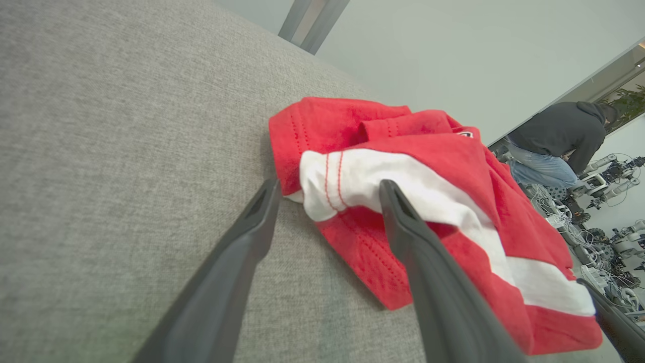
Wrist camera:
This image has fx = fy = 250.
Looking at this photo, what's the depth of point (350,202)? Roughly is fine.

~10 cm

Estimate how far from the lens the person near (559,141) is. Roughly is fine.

~171 cm

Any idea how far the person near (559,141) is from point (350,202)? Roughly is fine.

~236 cm

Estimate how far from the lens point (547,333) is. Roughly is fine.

~15 cm

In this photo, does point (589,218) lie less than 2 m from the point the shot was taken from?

No

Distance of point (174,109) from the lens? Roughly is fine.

~12 cm

